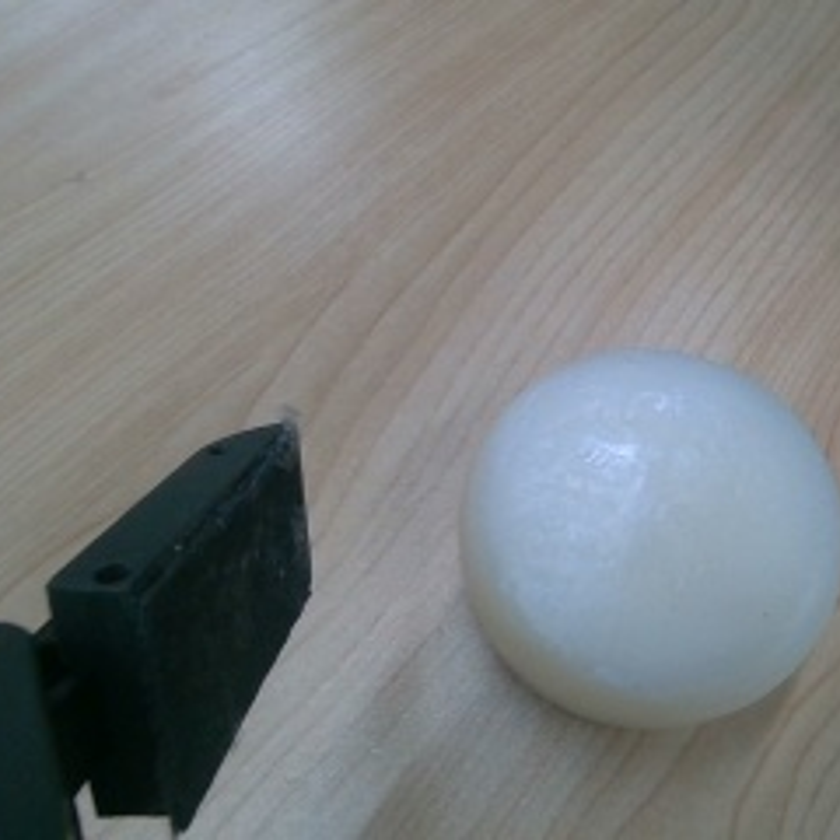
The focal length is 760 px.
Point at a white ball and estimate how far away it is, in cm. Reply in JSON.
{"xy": [656, 509], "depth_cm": 11.9}
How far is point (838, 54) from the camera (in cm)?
23.0
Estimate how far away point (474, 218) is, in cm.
19.6
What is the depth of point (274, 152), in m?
0.207
